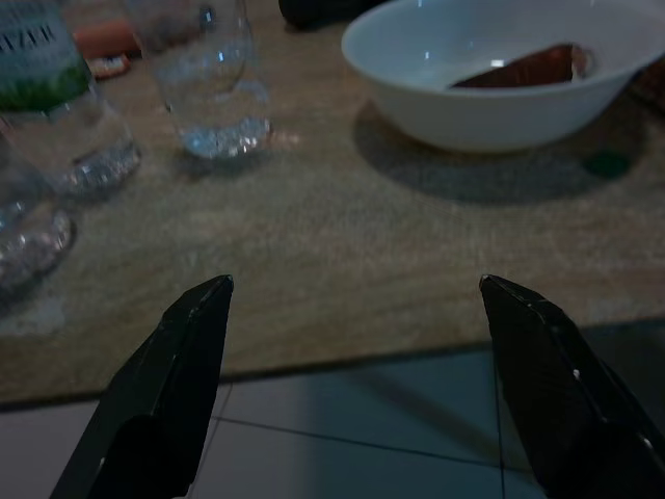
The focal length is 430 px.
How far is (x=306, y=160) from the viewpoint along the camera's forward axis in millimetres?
212

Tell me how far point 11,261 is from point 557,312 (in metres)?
0.208

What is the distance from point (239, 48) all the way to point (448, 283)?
0.148 m

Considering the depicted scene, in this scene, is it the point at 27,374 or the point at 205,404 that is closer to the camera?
the point at 205,404

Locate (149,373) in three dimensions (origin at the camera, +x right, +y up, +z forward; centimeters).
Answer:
(-3.1, -2.1, 7.0)

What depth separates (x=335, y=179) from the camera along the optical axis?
0.198 m

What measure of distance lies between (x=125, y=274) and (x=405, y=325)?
11.7 centimetres

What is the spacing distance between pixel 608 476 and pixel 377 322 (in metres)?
0.081

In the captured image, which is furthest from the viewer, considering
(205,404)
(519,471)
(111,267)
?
(519,471)

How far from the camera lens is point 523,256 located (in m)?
0.150

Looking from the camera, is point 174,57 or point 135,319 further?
point 174,57

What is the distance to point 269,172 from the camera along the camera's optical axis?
0.210 m

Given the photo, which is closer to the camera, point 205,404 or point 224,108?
point 205,404

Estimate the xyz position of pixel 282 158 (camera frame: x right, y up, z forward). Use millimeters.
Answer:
(-27, 47, 216)

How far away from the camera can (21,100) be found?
0.596 feet

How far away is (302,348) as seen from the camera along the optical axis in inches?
5.38

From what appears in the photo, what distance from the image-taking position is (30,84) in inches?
7.08

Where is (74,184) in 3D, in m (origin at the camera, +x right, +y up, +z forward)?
(-0.133, 0.034, 0.213)

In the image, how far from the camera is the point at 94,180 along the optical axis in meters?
0.217

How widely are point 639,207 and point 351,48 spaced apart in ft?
0.471

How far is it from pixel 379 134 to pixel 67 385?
174 millimetres

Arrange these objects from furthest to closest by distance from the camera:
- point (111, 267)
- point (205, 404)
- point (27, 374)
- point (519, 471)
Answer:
1. point (519, 471)
2. point (111, 267)
3. point (27, 374)
4. point (205, 404)

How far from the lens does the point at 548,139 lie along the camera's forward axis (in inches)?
7.09
